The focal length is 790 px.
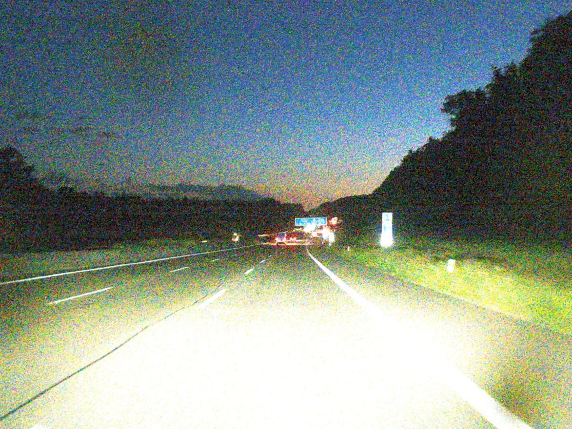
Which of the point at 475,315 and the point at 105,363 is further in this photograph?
the point at 475,315

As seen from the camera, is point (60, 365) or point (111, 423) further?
point (60, 365)

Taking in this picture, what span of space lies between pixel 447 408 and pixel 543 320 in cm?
854

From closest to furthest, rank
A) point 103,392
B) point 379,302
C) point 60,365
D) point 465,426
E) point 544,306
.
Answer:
1. point 465,426
2. point 103,392
3. point 60,365
4. point 544,306
5. point 379,302

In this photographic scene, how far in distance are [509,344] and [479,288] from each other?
873cm

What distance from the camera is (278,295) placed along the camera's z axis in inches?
912

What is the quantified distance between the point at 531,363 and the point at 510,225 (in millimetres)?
24578

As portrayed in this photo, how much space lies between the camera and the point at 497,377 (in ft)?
29.9

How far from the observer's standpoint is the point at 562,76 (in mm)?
42116

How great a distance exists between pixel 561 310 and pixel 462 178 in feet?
190

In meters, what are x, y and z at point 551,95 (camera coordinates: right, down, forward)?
(16.30, -6.99, 48.16)

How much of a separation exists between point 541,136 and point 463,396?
42.6 metres

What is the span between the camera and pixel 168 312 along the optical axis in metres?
16.9

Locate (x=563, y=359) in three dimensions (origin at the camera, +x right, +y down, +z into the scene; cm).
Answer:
(377, 188, 1055)

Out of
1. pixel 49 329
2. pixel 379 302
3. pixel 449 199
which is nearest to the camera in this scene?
pixel 49 329

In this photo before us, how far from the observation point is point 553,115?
142ft

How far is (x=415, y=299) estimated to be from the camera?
21645 mm

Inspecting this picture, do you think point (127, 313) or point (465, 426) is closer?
point (465, 426)

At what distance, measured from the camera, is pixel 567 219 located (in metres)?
28.4

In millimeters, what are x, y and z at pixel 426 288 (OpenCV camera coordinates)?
(4791, 2411, 26650)

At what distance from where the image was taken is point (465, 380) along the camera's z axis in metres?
8.89

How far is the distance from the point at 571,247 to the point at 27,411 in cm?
2251

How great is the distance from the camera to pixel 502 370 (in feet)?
31.6
